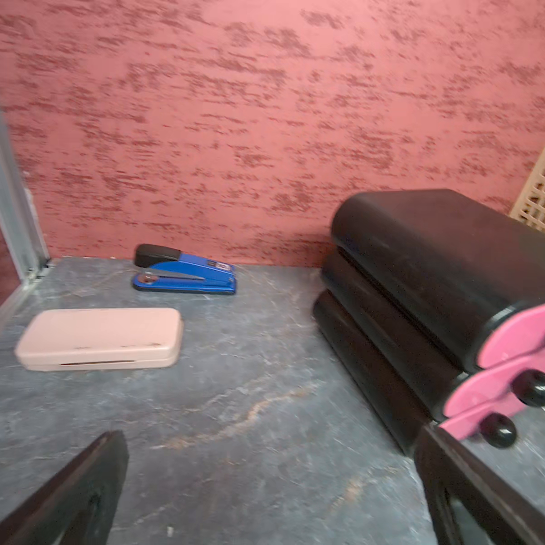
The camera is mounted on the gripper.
Should you shift left or right to be lined up with the drawer near [452, 283]?
Answer:
right
Report the distance the drawer near [452, 283] lies ahead of the fingertips along the gripper's heading. Give it in inches. Roughly is fine. Number only.
Answer:
6
